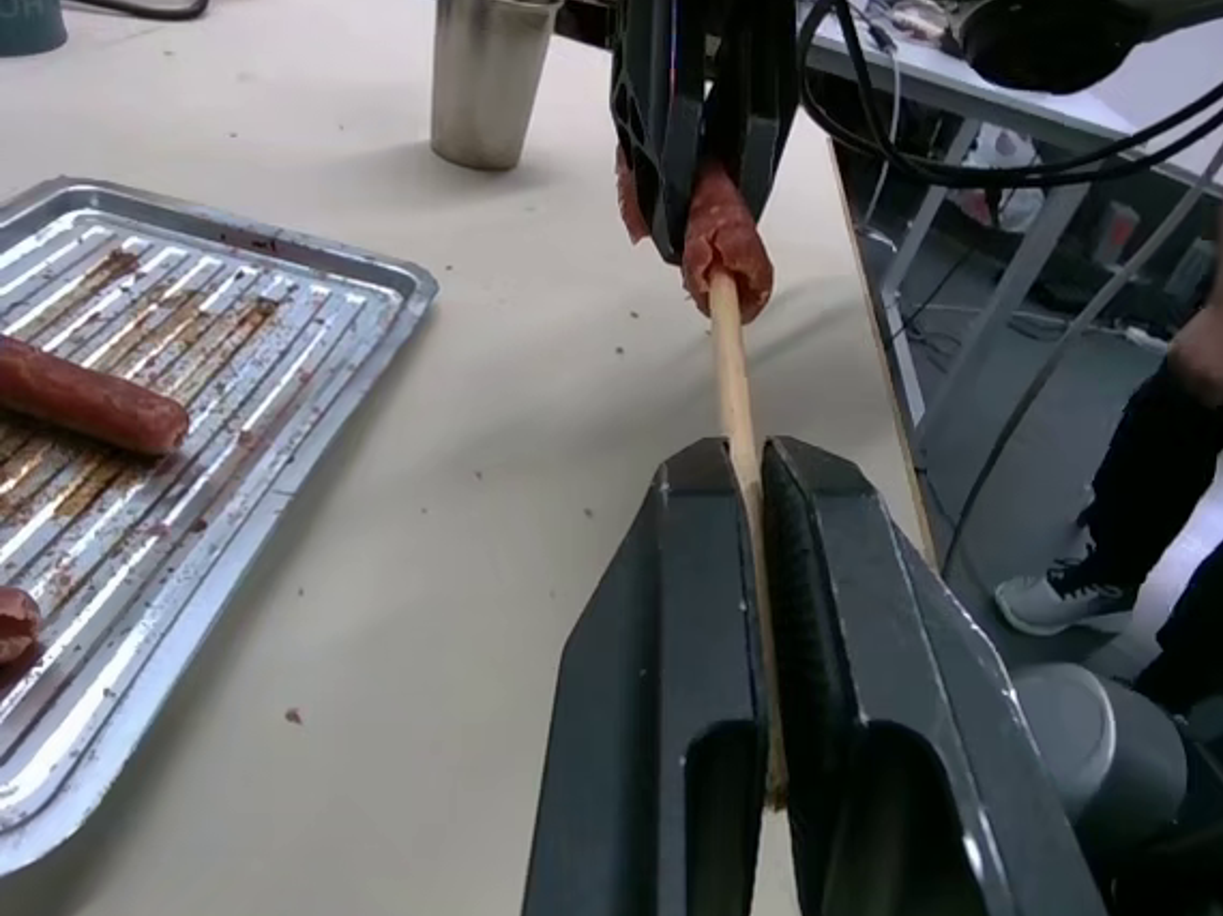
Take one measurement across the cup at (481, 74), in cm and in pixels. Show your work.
Actual size ≈ 5.0 cm
Edges: (433, 65), (536, 85)
Size in the image = √((536 - 433)² + (85 - 65)²) = 105 px
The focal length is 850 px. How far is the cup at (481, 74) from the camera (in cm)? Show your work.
Distance = focal length × actual size / size in the image = 850 × 5.0 / 105 = 40.5 cm
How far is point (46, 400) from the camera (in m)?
0.213
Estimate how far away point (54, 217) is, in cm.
29.4
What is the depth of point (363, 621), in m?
0.199
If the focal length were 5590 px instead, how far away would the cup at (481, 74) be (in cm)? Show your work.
Distance = focal length × actual size / size in the image = 5590 × 5.0 / 105 = 266.2 cm
